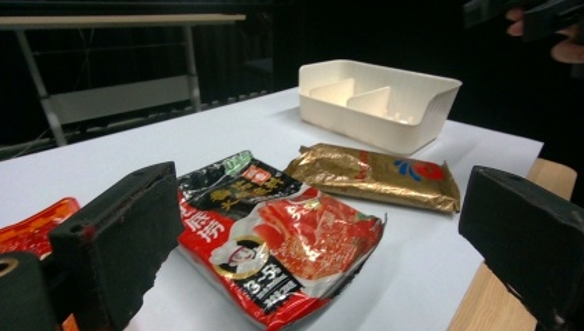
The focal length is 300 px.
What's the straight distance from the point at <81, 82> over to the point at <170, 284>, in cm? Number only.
196.6

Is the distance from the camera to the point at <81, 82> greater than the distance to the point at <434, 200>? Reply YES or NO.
YES

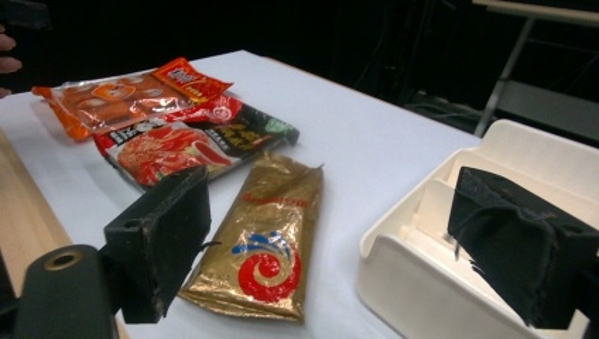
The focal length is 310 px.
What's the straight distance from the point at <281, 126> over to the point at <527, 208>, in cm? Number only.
35.2

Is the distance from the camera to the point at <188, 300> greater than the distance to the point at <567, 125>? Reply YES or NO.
NO

